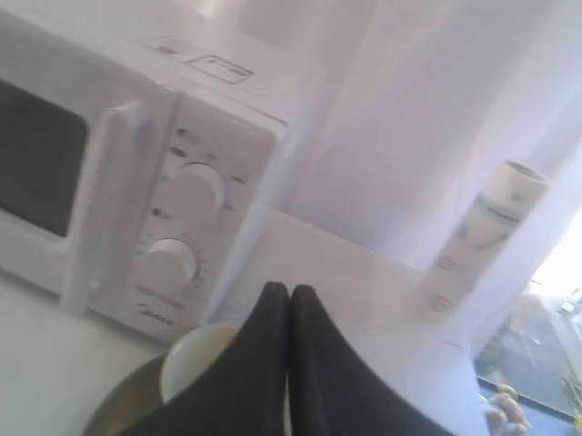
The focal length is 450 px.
depth gap the cylinder seen at (x=482, y=232) vs the bowl seen at (x=195, y=359): 18.6 cm
depth gap the surface at (x=270, y=222) vs the surface at (x=132, y=89): 43.4 cm
depth gap the surface at (x=425, y=41) vs the surface at (x=34, y=226): 27.3 cm
